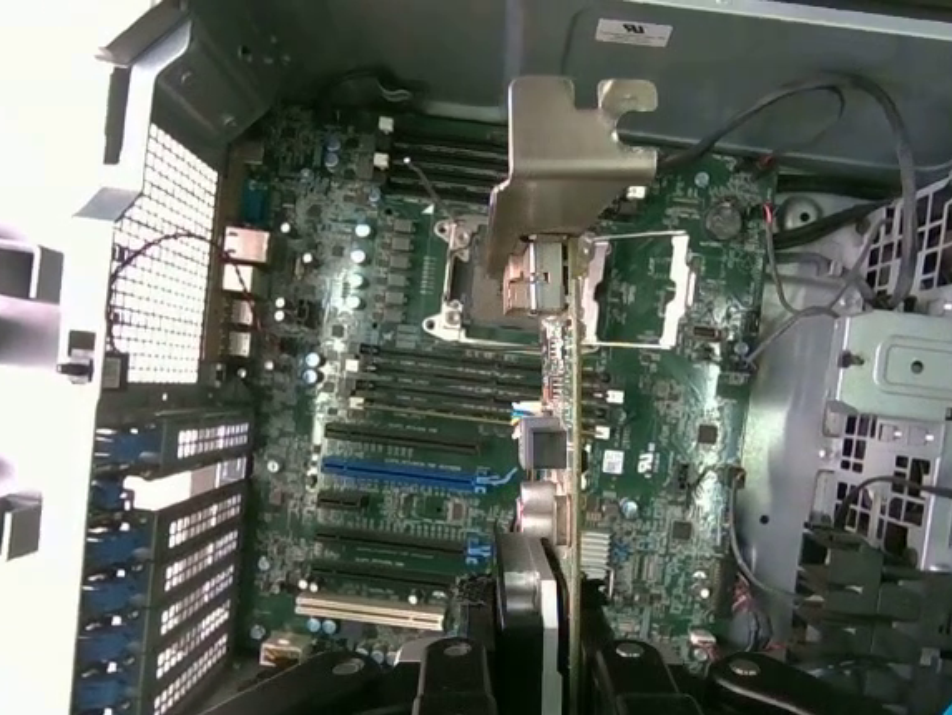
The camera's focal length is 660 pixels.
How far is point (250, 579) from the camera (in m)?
0.388
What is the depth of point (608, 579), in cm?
38.2
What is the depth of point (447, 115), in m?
0.376
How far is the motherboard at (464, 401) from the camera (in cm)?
38.3
